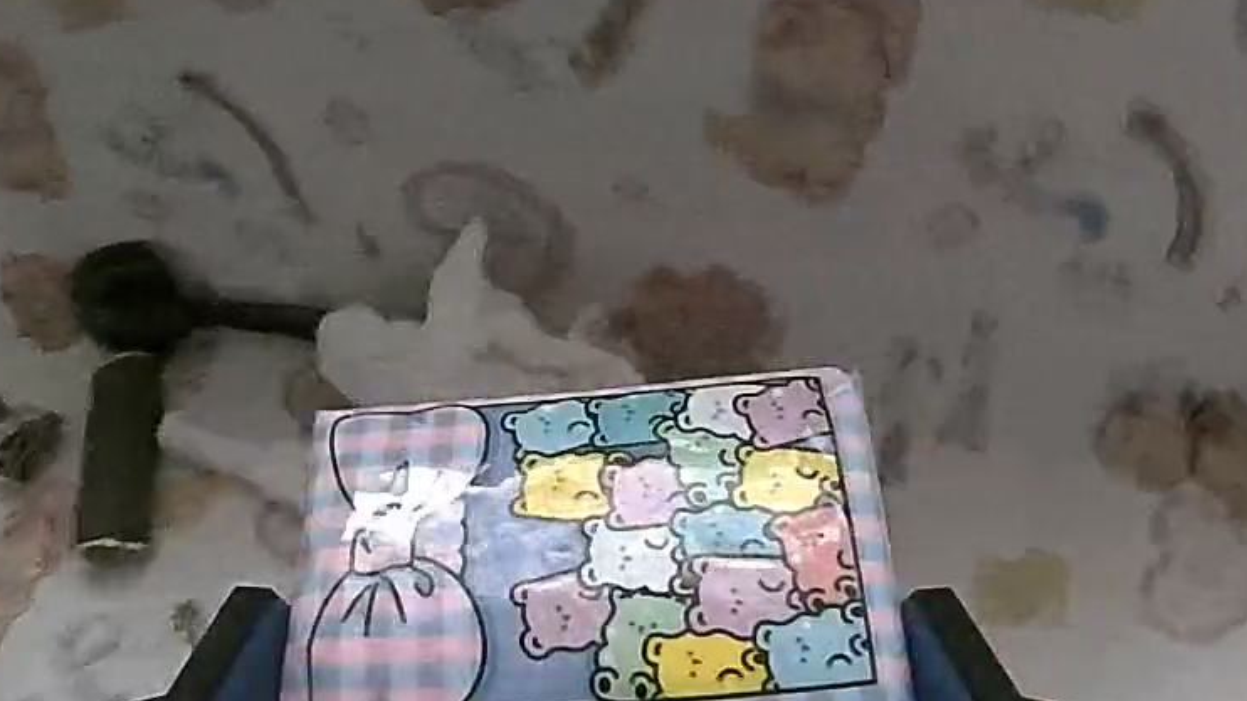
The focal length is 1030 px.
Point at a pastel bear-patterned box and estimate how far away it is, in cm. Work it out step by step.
Pixel: (617, 599)
Edge pixels: (292, 629), (891, 576)
Size in the image = sqrt((891 - 292)**2 + (629 - 576)**2) = 601 px
Actual size ~ 6.9 cm
Distance = focal length * actual size / size in the image = 1030 * 6.9 / 601 = 11.8 cm
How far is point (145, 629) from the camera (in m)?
0.19
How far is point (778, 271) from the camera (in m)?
0.18
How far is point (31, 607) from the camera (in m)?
0.19
